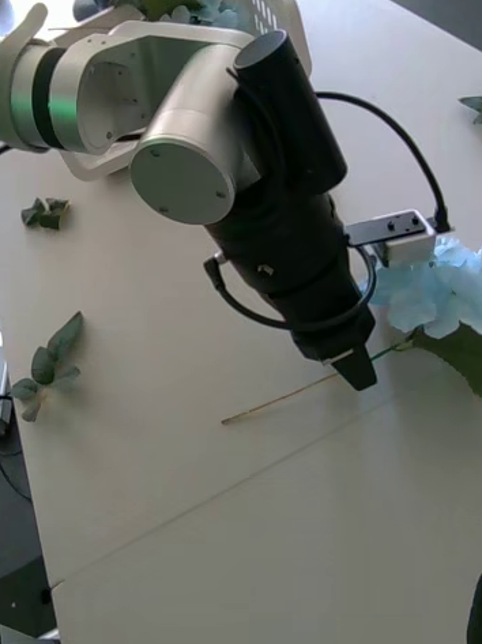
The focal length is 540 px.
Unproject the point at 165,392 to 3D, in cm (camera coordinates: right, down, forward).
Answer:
(-7.9, 7.4, 55.6)

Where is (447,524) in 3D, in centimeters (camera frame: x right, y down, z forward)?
(16.1, 15.9, 42.1)

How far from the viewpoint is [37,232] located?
2.506ft

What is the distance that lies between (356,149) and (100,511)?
51.6 centimetres

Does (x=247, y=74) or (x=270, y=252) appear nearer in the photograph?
(x=247, y=74)

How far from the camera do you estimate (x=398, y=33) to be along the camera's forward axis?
2.571ft

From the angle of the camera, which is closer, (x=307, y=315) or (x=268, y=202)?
(x=268, y=202)

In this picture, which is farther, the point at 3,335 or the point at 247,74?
the point at 3,335

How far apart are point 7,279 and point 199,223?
0.497 meters

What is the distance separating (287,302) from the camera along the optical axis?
1.327 ft

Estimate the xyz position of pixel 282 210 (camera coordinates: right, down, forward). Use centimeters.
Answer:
(2.7, -7.2, 34.7)

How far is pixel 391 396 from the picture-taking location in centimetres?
48.9

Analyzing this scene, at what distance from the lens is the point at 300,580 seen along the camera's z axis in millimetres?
426

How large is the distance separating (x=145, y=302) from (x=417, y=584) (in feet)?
1.320

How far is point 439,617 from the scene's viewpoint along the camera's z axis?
38.9 centimetres

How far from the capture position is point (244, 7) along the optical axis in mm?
851

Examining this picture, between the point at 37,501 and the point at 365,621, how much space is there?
12.90 inches

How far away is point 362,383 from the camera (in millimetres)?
465

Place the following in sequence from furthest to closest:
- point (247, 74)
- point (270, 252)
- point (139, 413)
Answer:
point (139, 413) > point (270, 252) > point (247, 74)

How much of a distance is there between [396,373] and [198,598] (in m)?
0.263

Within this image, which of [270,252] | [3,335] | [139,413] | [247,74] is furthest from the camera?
[3,335]

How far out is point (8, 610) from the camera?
4.230 feet

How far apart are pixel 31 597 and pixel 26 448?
3.131 feet
